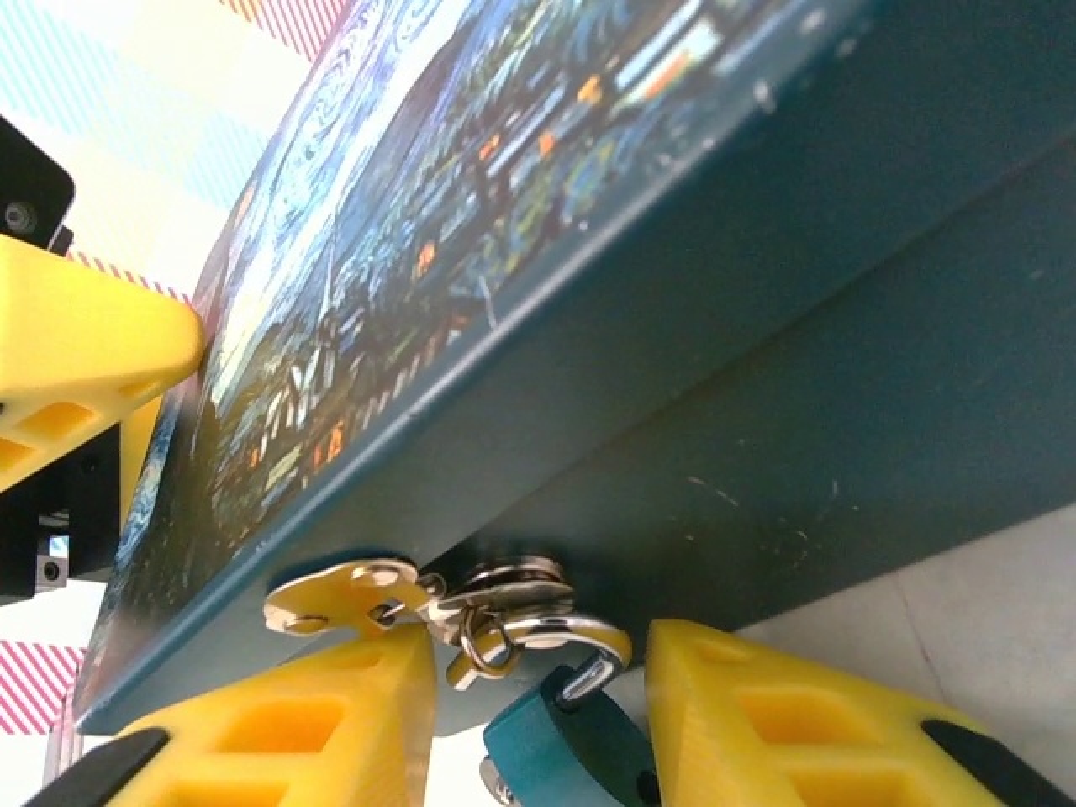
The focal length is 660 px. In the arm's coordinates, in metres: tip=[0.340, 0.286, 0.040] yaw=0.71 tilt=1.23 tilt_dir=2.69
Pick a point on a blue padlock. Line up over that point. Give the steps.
Blue padlock: at (569, 748)
Where the gripper would land: (540, 654)
Offset right in the picture ≈ -0.006 m (measured in the arm's xy plane; from this camera angle, the point appears right of the landing spot)
Offset up in the picture ≈ -0.011 m
Picture right, in the arm's axes = (cos(yaw), sin(yaw)) = (cos(0.71), sin(0.71)) = (0.758, 0.652)
Picture up, in the arm's axes = (-sin(yaw), cos(yaw)) = (-0.652, 0.758)
Move = offset right × picture right + offset up × picture up = -0.006 × (0.758, 0.652) + (-0.011) × (-0.652, 0.758) = (0.003, -0.012) m
New position = tip + move = (0.340, 0.286) + (0.003, -0.012) = (0.343, 0.274) m
Length of the move = √(0.003² + (-0.012)²) = 0.012 m
Lined up before moving (within 0.02 m)? 0.012 < 0.02, so yes
